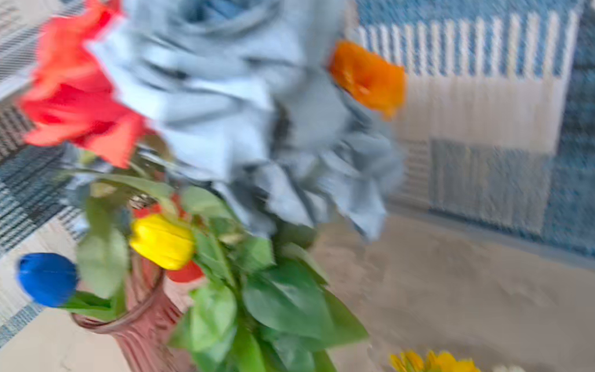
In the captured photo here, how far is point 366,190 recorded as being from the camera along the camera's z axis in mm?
222

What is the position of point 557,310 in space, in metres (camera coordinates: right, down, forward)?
(0.263, 0.125, 0.489)

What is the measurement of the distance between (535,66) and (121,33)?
0.46m

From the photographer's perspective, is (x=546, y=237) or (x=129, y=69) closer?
(x=129, y=69)

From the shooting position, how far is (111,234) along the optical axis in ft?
0.86

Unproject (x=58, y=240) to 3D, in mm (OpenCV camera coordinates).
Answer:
(-480, 102, 698)

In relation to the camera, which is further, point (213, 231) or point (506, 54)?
point (506, 54)

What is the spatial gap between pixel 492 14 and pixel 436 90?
0.10 m

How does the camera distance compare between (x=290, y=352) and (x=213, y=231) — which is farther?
(x=290, y=352)

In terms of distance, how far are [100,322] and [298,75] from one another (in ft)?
0.90

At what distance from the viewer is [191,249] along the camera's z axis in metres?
0.26

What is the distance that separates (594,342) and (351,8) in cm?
42.6

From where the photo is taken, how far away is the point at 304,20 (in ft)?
0.45

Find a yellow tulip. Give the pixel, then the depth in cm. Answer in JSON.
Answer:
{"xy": [162, 239], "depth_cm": 24.9}

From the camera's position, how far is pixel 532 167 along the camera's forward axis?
539 millimetres

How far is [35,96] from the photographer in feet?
0.45

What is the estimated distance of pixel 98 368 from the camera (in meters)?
0.52

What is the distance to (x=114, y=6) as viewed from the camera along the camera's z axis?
0.16m
